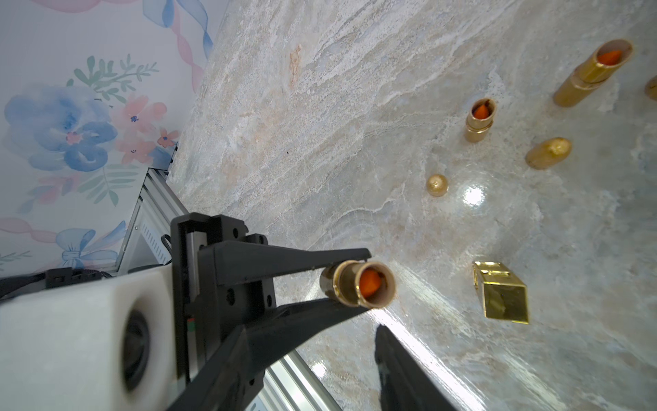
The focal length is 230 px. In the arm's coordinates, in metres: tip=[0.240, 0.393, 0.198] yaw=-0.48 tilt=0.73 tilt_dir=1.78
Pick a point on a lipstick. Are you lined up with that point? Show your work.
Lipstick: at (358, 286)
Where the gripper would land if lowered vertically: (330, 324)
Error right in the image ≈ 0.018 m
Error up in the image ≈ 0.021 m
Image right, in the arm's axes = (cos(yaw), sin(yaw)) = (cos(-0.48), sin(-0.48)) = (0.887, -0.462)
Image up, in the arm's axes = (-sin(yaw), cos(yaw)) = (0.462, 0.887)
Move = error right * image right + error up * image up = 0.018 * (0.887, -0.462) + 0.021 * (0.462, 0.887) = (0.026, 0.010) m
Target = tip + move = (0.240, 0.393) + (0.026, 0.010) = (0.266, 0.403) m
Distance to move = sqrt(0.026^2 + 0.010^2) = 0.028 m
Lined up (within 0.02 m)? 0.028 >= 0.02, so no
